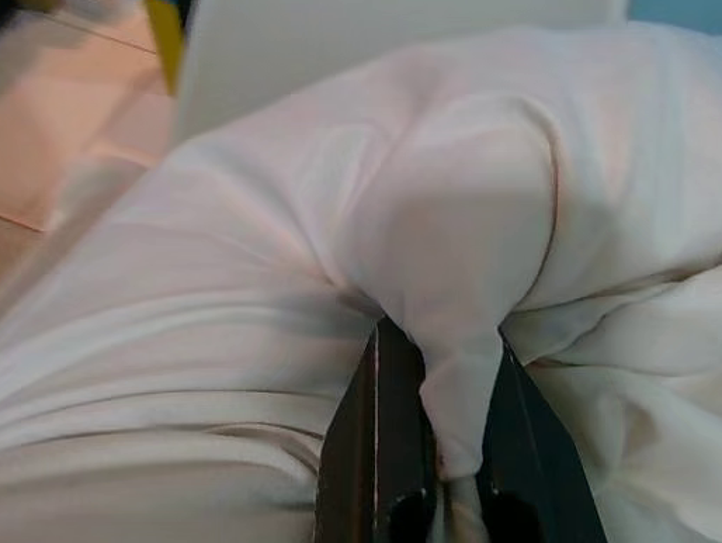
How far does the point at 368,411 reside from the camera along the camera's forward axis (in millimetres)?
73

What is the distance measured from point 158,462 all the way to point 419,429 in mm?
41

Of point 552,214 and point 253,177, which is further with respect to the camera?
point 253,177

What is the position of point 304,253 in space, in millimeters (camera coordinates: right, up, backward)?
(-11, 4, -115)

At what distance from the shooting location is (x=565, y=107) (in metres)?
0.087

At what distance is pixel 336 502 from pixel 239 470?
0.92 inches

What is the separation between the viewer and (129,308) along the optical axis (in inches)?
4.30

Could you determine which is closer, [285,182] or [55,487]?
[55,487]

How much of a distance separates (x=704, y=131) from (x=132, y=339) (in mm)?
107

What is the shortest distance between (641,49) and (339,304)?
0.233 feet

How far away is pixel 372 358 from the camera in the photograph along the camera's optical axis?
78mm

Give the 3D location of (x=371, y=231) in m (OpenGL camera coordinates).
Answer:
(0.002, 0.007, -0.093)

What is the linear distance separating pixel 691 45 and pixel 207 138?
106 millimetres

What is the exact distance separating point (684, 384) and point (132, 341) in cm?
9.8

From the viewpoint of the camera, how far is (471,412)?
0.070m

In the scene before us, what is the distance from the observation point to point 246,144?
133 millimetres

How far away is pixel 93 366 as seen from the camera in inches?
4.13

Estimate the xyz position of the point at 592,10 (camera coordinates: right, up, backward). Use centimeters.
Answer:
(14.4, 16.3, -34.4)

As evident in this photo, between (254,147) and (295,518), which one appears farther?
(254,147)

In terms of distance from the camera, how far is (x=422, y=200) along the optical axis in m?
0.081

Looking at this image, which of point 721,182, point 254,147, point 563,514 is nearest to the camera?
point 563,514

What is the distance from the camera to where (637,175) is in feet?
0.288

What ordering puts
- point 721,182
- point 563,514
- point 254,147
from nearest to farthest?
point 563,514 < point 721,182 < point 254,147
